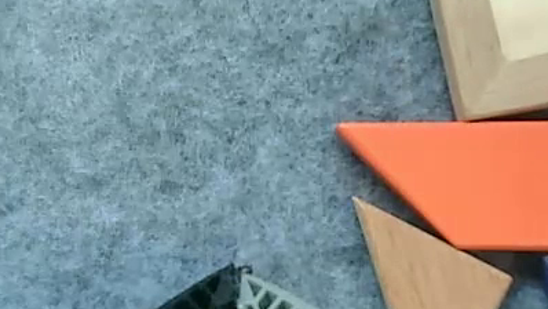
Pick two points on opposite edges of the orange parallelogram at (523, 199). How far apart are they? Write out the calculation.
Actual size ≈ 2.5 cm
Opposite edges: (523, 122), (523, 250)
Size in the image = 250 − 122 = 128 px
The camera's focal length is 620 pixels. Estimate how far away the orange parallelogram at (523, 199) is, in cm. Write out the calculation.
Depth = focal length × actual size ÷ size in the image = 620 × 2.5 ÷ 128 = 12.1 cm
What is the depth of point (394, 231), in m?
0.122
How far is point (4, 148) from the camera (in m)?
0.142
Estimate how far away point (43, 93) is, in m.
0.142
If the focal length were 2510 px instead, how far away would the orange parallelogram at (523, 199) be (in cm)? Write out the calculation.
Depth = focal length × actual size ÷ size in the image = 2510 × 2.5 ÷ 128 = 49.0 cm
